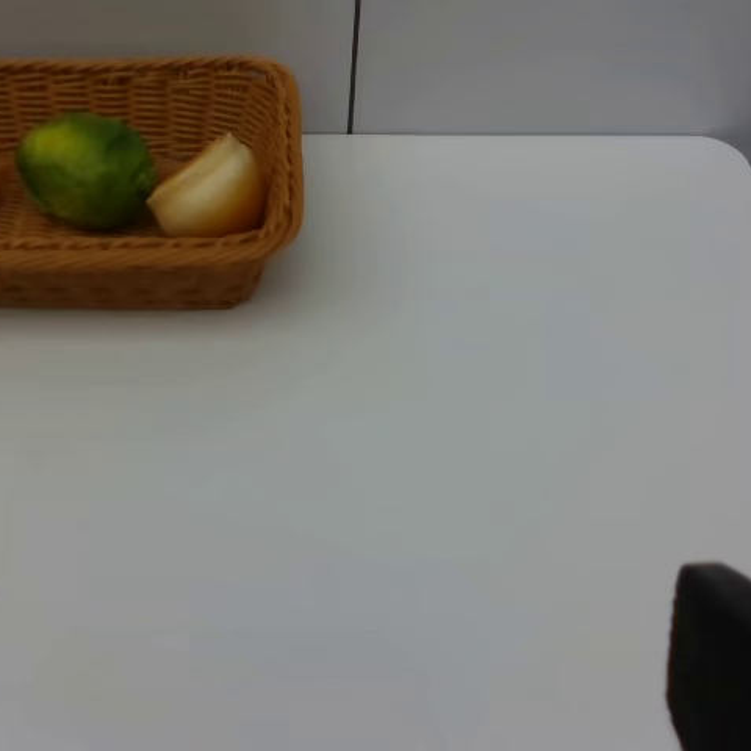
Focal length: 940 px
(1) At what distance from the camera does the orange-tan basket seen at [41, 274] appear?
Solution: Roughly 50.5cm.
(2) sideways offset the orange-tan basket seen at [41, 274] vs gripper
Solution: Probably 13.5cm left.
